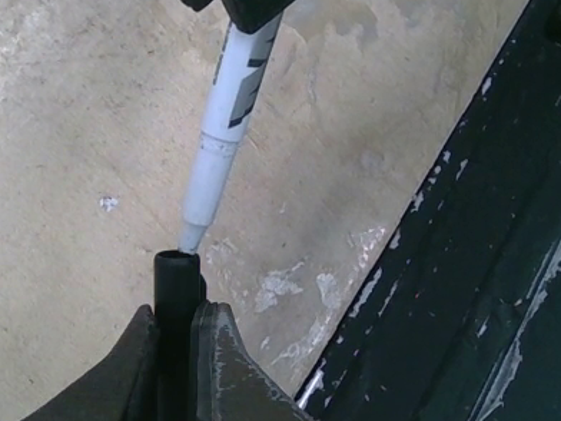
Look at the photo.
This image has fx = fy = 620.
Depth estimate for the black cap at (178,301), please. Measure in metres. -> roughly 0.135 m
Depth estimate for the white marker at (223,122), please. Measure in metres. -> roughly 0.128 m
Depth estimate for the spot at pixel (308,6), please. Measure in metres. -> roughly 0.272 m
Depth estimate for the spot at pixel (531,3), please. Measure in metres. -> roughly 0.308 m
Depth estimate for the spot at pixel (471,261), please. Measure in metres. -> roughly 0.259 m
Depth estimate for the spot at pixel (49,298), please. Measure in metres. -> roughly 0.208 m
